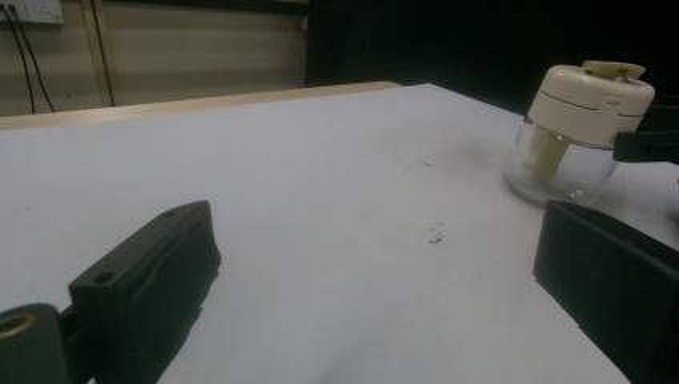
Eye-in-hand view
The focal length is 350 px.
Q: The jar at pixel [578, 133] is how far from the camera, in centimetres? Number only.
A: 27.8
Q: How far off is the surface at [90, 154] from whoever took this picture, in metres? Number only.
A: 0.292
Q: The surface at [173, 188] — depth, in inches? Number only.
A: 10.5
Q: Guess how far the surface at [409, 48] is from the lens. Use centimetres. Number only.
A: 111.3
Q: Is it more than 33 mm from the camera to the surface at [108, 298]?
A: yes
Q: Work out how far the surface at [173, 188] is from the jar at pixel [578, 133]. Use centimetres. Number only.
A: 32.3
